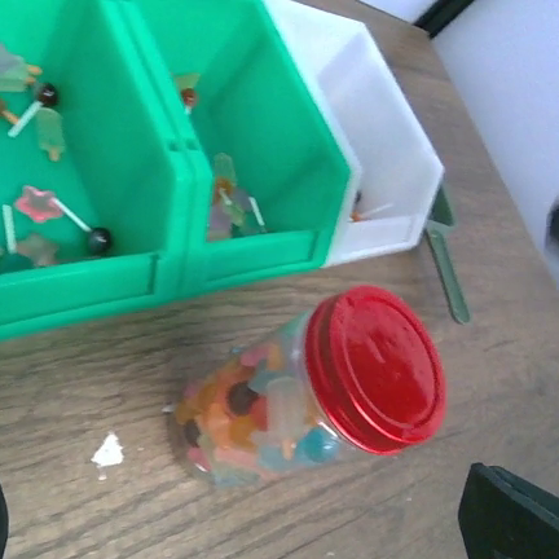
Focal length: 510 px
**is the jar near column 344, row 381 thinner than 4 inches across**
yes

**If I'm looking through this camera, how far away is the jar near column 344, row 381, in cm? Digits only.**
17.2

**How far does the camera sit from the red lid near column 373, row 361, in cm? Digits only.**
18.5

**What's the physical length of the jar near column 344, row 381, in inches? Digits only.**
5.2

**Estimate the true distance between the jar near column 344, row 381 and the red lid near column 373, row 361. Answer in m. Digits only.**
0.020

